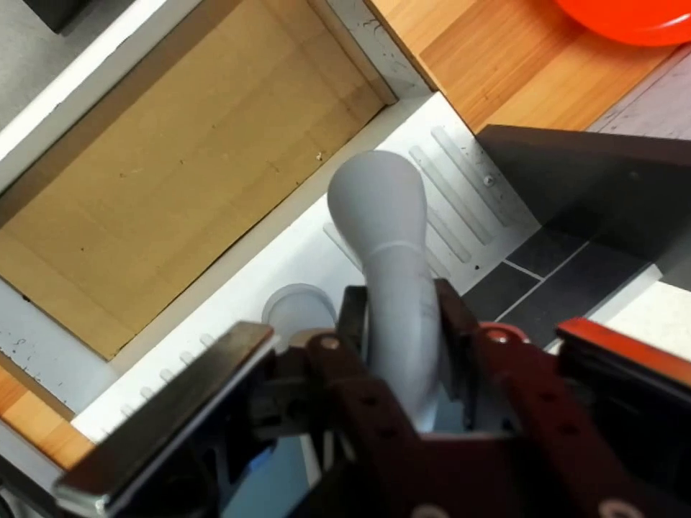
I need to know: is point (644, 39) over 20 centimetres from the camera? (Y/N)
=> Y
Please report the distance between the lens and point (336, 382). A rough figure will do. Don't use digits.
=> eleven centimetres
Camera-to-point (451, 373) range? A rough figure will do. Don't use digits.
=> fifteen centimetres
distance camera point (206, 339)
A rough figure will do. Don't use digits.
=> thirty-five centimetres
